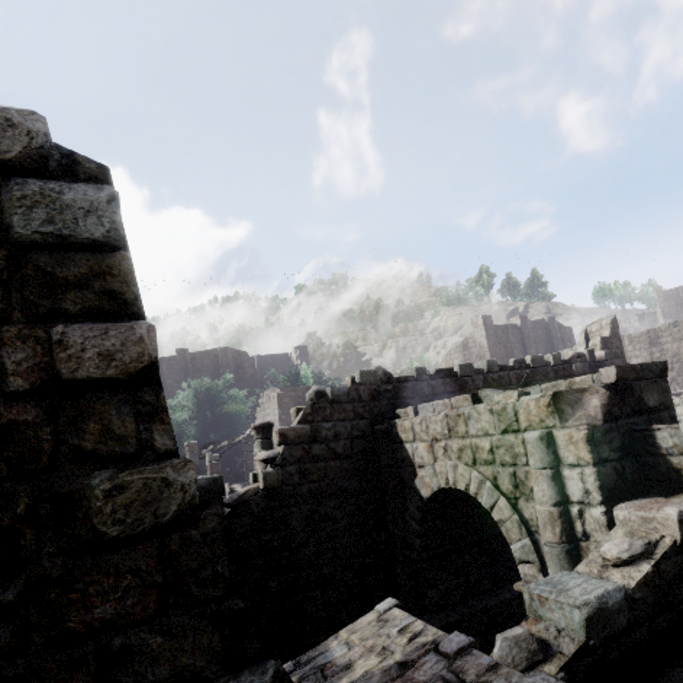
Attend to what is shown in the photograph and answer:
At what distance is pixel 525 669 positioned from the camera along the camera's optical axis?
12.8 ft

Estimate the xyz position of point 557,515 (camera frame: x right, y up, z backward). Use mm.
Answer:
(2951, -2386, -6000)

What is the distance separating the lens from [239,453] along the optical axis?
50.5m

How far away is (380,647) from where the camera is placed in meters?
3.52

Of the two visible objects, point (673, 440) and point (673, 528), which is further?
point (673, 440)

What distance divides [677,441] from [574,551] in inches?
76.6

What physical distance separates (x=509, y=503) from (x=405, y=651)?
4391 millimetres

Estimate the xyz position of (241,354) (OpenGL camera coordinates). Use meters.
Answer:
(-10.96, -1.73, -52.79)

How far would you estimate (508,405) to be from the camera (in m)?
6.96

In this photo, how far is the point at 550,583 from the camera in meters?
4.61

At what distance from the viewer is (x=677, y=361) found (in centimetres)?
2654

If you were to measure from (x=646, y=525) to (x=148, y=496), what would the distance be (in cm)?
528

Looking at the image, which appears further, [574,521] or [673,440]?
[574,521]

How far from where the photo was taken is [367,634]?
3954 mm

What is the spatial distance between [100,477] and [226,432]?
40.6 meters

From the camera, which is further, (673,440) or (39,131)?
(673,440)

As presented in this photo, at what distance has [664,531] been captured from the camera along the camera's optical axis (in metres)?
4.83

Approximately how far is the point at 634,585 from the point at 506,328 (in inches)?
1583

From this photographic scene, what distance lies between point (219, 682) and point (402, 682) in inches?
45.1

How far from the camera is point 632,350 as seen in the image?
1139 inches

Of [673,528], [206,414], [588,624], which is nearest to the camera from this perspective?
[588,624]

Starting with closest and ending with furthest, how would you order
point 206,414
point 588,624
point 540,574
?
point 588,624
point 540,574
point 206,414

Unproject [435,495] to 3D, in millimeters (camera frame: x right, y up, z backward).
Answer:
(1893, -3078, -8921)
